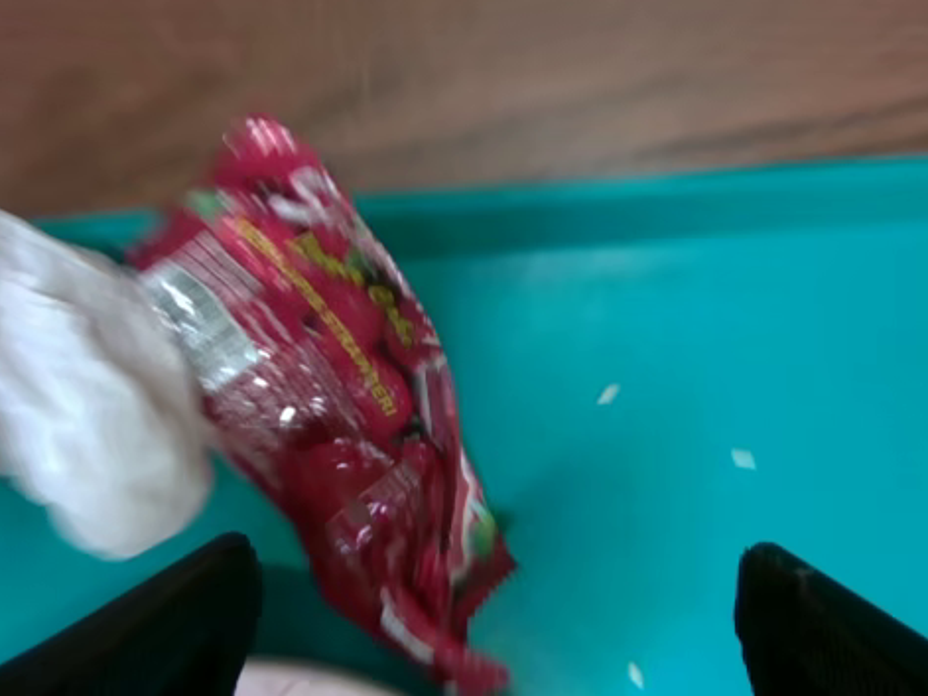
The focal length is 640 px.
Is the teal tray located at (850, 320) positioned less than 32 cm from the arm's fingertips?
Yes.
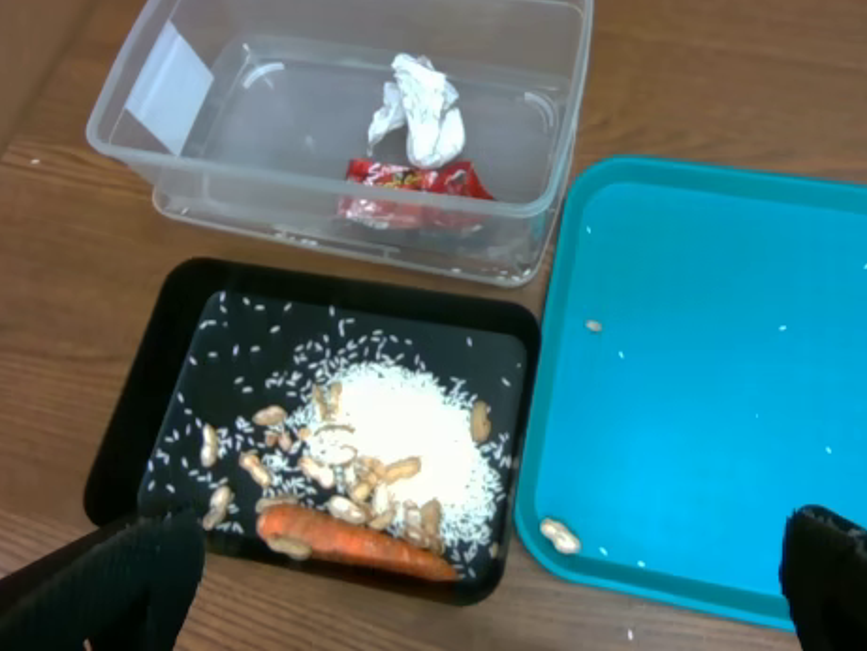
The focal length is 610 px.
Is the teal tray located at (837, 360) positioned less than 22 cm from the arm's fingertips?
No.
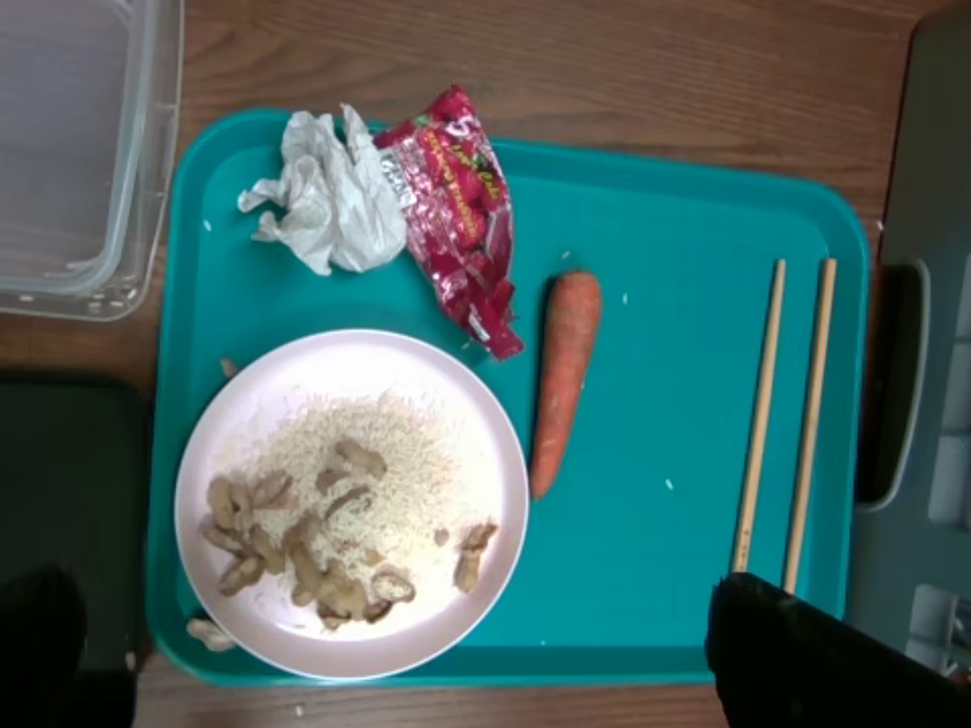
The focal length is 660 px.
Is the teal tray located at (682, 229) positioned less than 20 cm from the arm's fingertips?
No.
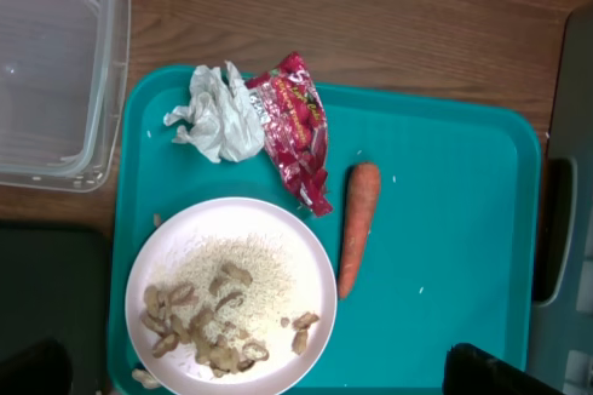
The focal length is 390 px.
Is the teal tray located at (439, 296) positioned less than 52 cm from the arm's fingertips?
Yes.
